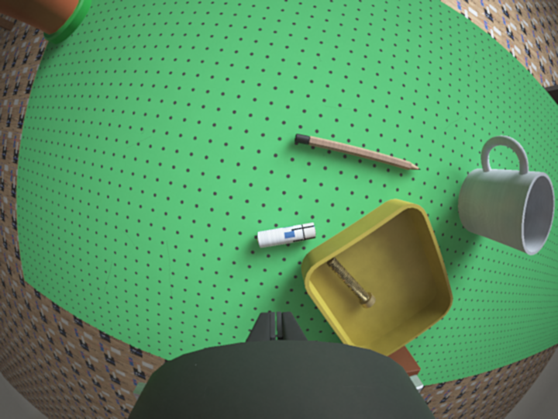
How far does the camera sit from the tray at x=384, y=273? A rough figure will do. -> ~22 centimetres
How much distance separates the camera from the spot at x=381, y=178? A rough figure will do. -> ~21 centimetres
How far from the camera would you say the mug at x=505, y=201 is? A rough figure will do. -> ~14 centimetres
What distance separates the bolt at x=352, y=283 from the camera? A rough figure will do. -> ~21 centimetres
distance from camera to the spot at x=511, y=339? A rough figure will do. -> ~26 centimetres
